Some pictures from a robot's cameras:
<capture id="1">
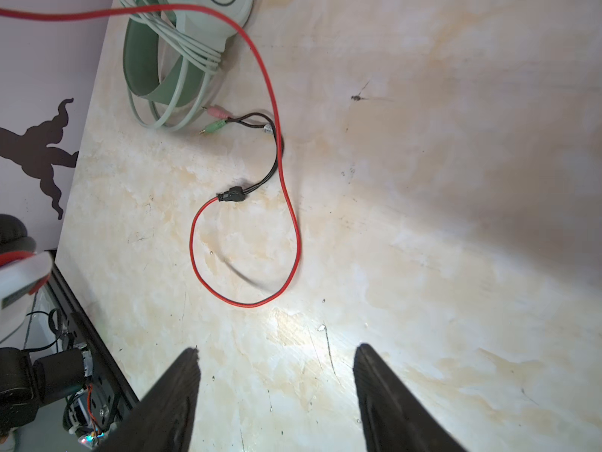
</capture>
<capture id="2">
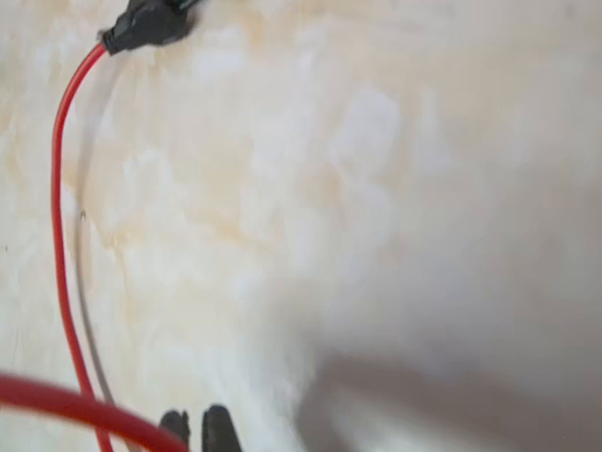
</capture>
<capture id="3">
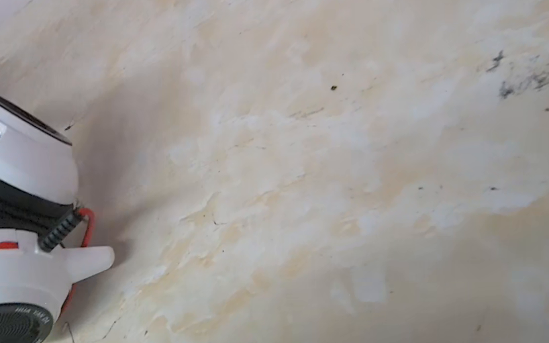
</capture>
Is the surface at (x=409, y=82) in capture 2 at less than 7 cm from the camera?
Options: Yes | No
No
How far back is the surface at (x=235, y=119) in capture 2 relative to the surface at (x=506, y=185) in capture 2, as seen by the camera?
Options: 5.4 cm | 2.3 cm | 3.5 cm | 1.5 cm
3.5 cm
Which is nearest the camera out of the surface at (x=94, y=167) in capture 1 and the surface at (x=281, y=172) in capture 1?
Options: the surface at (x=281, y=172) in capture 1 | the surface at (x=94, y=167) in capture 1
the surface at (x=281, y=172) in capture 1
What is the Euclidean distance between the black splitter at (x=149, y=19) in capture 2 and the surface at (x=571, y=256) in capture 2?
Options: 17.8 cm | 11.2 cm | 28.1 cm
11.2 cm
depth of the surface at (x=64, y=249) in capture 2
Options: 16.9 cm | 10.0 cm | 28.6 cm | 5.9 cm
16.9 cm
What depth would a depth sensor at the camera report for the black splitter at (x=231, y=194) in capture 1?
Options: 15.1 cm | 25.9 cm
25.9 cm
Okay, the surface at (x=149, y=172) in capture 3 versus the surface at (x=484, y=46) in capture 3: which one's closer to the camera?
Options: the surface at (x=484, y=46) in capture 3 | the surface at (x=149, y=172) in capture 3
the surface at (x=484, y=46) in capture 3
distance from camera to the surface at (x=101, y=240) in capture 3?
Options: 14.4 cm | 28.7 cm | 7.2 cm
28.7 cm
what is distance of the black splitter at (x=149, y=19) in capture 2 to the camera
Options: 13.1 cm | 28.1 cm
13.1 cm
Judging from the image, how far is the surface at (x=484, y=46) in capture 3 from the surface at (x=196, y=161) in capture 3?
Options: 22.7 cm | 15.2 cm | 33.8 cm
15.2 cm
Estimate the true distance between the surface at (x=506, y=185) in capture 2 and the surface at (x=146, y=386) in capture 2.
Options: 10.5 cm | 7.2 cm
10.5 cm
